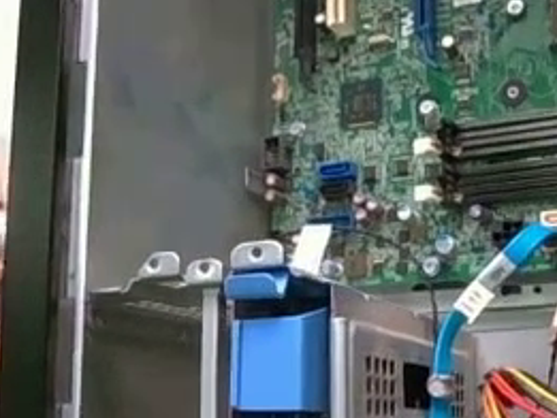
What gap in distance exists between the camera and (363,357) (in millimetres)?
256

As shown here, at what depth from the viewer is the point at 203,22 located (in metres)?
0.395

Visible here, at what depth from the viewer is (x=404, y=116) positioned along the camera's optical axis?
39.8 cm

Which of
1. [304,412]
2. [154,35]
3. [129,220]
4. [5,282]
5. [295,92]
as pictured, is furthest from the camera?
[295,92]

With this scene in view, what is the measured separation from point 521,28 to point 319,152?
110 millimetres

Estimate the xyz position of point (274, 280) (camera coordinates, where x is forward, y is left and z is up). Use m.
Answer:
(0.239, 0.001, -0.020)

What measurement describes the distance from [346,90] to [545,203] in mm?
115

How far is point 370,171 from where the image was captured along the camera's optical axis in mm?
398

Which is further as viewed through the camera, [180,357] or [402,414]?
[180,357]

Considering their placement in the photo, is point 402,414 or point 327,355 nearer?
point 327,355

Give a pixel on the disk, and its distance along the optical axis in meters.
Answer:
(282, 416), 0.240 meters

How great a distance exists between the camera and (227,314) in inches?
10.19

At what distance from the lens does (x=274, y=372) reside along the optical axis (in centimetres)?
23.8

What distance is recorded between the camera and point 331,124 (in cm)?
41.6

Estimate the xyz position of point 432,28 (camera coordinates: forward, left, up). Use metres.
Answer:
(0.393, -0.071, 0.082)

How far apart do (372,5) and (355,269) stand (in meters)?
0.131

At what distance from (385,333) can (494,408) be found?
0.182 ft

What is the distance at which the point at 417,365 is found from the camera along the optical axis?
299 mm
